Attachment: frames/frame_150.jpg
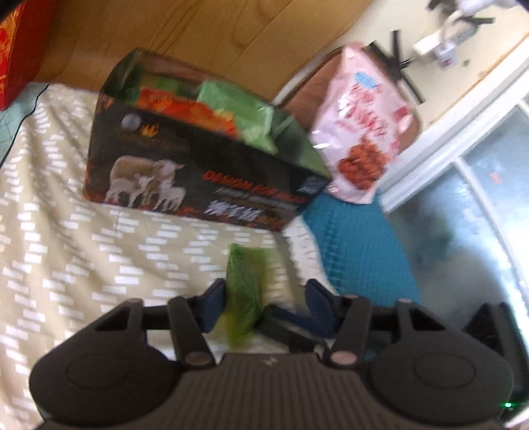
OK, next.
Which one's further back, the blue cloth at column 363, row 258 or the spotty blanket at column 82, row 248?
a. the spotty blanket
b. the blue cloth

b

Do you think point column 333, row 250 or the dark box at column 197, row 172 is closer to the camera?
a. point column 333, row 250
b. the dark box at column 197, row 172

b

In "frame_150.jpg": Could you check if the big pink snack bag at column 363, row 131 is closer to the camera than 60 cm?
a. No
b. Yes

b

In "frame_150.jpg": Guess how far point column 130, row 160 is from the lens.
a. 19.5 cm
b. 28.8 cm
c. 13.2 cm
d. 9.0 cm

c

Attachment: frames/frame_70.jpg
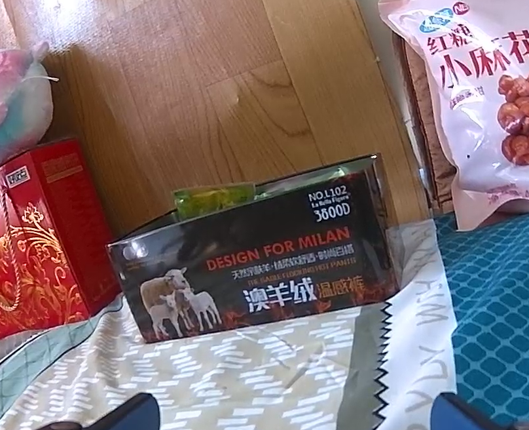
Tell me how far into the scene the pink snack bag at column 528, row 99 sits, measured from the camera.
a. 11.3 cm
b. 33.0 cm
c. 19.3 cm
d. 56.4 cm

b

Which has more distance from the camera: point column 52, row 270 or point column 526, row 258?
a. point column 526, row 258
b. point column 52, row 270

b

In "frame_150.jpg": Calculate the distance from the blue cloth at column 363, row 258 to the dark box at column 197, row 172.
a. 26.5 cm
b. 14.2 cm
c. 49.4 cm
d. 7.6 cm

a

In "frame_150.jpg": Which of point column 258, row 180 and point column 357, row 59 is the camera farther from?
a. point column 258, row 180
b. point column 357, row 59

b

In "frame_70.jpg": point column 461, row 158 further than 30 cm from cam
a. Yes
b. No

a

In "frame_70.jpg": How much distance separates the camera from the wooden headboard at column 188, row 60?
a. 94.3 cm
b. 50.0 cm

b

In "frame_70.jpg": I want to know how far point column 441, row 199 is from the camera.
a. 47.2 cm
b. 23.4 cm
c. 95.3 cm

a

